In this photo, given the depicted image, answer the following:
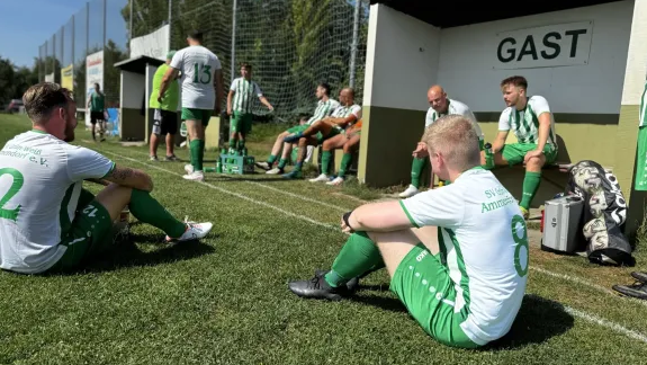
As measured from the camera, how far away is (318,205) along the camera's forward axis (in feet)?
16.8

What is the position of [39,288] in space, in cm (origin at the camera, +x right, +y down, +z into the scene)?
(-149, 56, 239)

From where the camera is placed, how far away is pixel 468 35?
6968 mm

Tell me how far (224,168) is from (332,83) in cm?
365

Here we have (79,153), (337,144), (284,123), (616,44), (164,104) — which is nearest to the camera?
(79,153)

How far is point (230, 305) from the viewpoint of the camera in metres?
2.31

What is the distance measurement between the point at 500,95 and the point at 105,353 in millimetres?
6238

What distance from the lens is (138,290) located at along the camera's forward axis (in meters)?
2.44

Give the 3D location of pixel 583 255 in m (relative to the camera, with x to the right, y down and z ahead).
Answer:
(2.12, 0.59, 3.71)

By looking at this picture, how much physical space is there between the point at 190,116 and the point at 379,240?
4.89 meters

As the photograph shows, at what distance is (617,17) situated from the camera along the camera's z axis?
5.50 metres

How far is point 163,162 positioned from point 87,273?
5.82 m

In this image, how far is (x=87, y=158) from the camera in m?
2.51

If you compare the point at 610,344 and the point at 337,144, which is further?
the point at 337,144

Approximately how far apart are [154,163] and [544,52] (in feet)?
20.9

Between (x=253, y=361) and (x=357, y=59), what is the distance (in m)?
7.11

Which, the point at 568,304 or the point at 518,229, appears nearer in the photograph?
the point at 518,229

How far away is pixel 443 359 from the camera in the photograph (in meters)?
1.88

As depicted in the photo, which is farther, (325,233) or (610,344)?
(325,233)

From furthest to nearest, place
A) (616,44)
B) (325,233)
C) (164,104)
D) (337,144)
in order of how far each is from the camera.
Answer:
(164,104), (337,144), (616,44), (325,233)

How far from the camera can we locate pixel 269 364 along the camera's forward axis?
179 centimetres

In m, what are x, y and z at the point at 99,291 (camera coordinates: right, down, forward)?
(-1.18, 0.57, 2.40)

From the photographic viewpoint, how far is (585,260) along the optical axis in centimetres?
358
